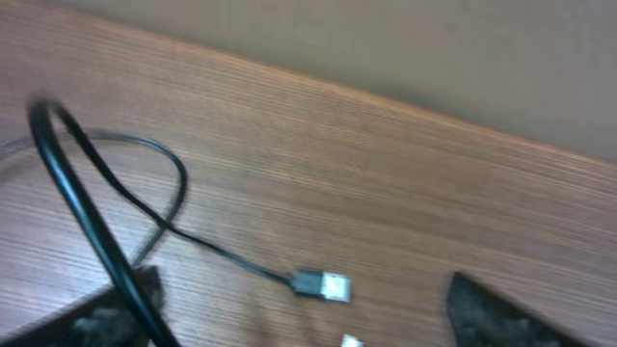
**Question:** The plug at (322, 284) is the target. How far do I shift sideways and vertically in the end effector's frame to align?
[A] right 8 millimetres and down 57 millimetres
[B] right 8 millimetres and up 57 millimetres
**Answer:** [A] right 8 millimetres and down 57 millimetres

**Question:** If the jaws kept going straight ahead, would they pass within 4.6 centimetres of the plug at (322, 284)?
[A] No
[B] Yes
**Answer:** [A] No

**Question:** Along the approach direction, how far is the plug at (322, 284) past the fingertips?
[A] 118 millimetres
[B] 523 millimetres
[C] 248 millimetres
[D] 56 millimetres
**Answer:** [D] 56 millimetres

